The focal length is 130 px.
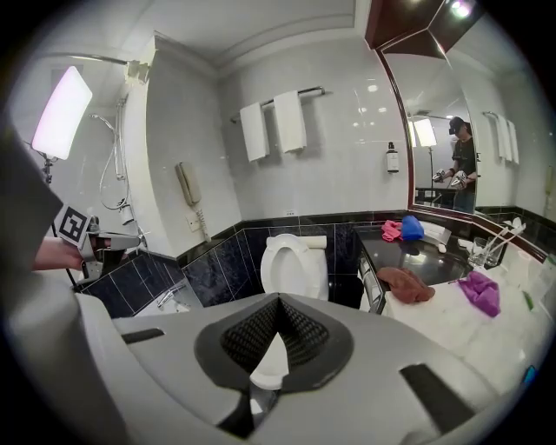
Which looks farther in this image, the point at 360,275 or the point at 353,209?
the point at 353,209

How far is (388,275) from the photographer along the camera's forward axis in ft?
1.014

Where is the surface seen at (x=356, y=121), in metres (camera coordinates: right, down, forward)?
(0.430, -0.580, 0.555)

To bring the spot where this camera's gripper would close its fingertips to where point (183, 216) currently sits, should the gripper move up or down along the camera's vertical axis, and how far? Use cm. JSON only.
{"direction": "up", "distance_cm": 9.4}

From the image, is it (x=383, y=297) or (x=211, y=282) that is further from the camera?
(x=211, y=282)

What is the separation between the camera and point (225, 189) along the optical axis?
2.816 feet

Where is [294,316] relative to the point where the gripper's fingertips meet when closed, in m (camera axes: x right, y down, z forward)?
(0.017, 0.007, -0.031)

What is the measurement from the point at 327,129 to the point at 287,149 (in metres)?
0.271

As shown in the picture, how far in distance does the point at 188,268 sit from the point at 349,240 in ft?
3.132

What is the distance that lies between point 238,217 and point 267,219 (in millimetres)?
234

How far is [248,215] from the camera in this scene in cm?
98.7

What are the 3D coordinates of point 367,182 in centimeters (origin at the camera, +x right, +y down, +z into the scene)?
(50.2, -24.2, 65.3)

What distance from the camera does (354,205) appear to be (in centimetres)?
71.8

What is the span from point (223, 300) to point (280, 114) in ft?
3.896

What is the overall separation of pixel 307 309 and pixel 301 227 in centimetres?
81.2

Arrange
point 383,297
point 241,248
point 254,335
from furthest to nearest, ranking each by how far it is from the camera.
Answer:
point 241,248 → point 383,297 → point 254,335

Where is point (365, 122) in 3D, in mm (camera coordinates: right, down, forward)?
(477, -574, 540)

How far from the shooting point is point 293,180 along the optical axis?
78.9 centimetres

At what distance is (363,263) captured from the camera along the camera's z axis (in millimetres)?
549

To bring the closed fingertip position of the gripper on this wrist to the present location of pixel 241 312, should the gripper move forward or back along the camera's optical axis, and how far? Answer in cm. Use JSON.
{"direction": "back", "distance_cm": 3.7}

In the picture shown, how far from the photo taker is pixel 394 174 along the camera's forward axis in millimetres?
577

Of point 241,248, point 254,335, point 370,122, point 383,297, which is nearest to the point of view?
point 254,335

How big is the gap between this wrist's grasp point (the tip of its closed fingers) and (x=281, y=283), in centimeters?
73.4

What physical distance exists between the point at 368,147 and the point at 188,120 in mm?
1032

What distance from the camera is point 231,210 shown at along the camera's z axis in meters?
0.914

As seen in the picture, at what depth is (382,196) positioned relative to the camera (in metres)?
0.644

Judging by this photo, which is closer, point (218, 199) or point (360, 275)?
point (360, 275)
